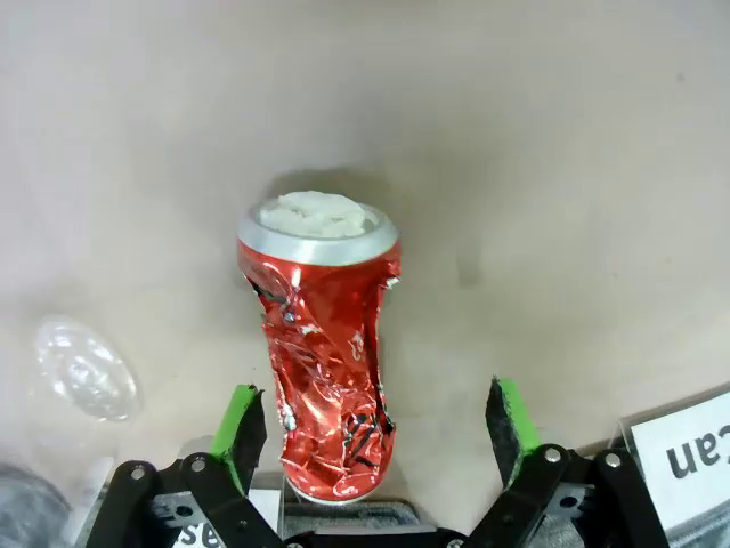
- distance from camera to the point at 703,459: 17.7 cm
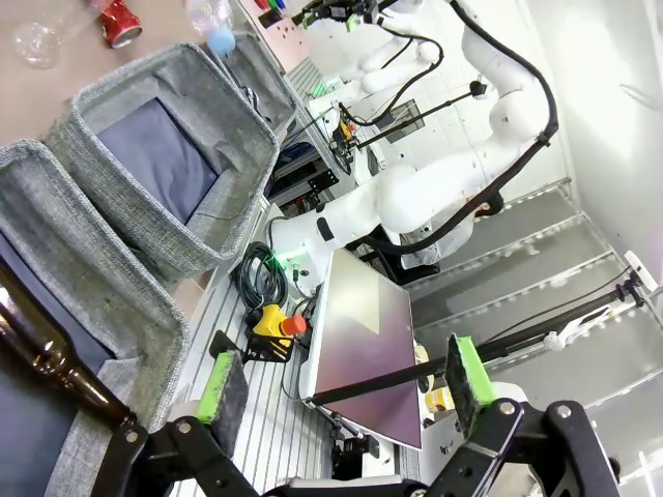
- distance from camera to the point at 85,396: 22.5 cm
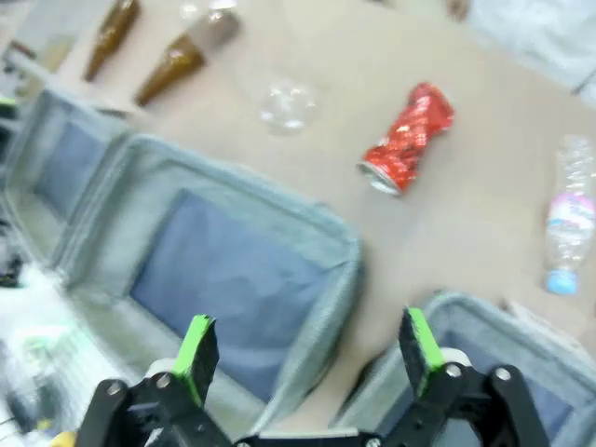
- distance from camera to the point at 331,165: 37.3 cm
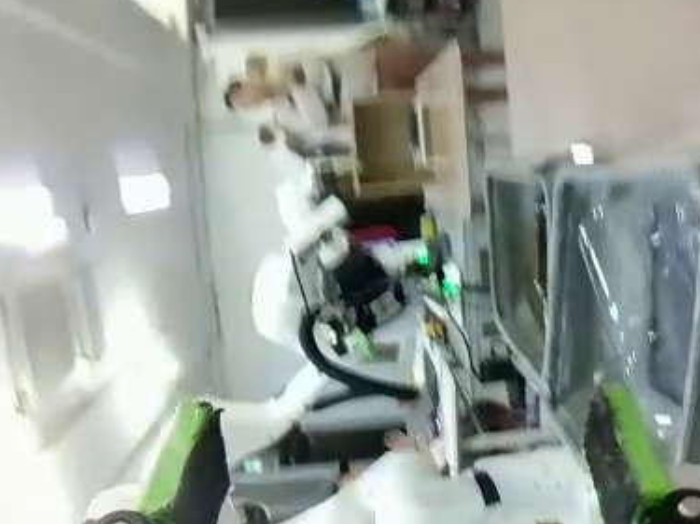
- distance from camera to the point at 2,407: 252.8 cm
